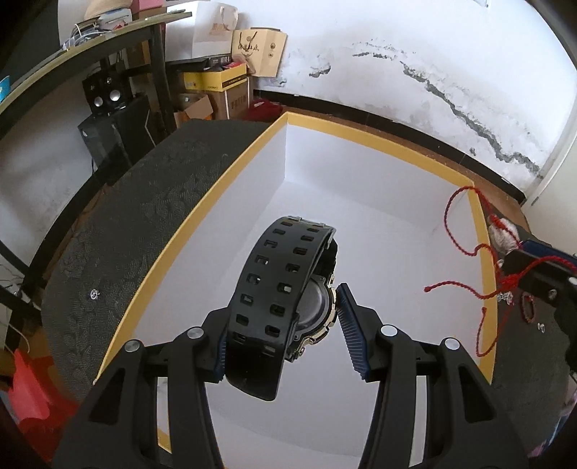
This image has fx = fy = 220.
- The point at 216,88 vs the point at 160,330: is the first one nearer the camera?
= No.
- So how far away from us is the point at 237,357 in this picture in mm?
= 73
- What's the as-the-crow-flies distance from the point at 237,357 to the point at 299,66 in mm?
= 1574
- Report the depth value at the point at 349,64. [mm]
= 1040
